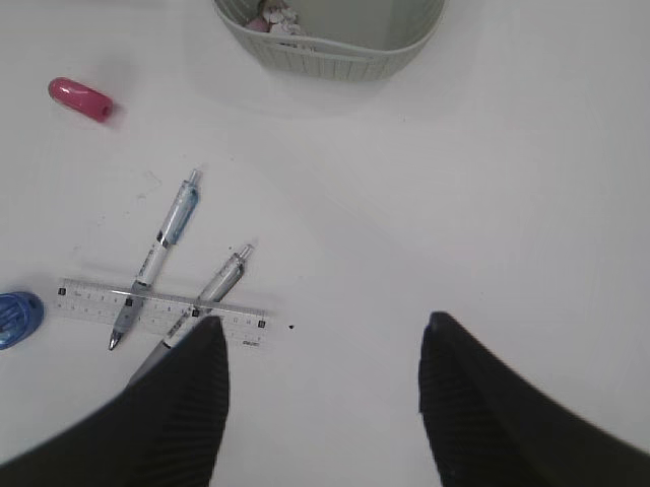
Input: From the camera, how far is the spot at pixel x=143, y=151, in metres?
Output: 0.393
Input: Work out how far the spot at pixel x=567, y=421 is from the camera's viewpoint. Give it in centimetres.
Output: 7.5
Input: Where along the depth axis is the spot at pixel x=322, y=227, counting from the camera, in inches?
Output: 15.4
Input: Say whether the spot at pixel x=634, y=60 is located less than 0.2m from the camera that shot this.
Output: No
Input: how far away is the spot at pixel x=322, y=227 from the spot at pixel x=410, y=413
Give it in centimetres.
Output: 15.8
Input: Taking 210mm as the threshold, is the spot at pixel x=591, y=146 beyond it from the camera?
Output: Yes
